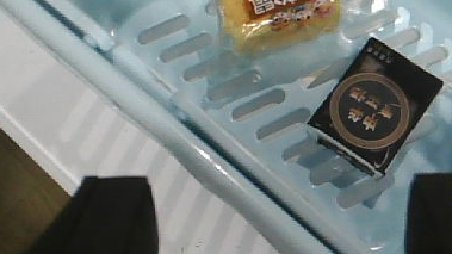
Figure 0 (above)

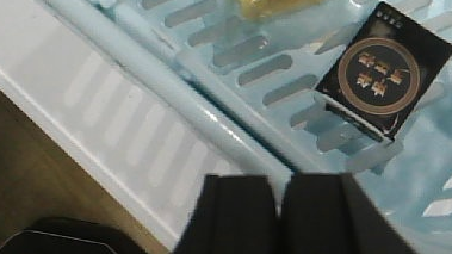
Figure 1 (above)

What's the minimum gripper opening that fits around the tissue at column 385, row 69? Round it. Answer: 0.05 m
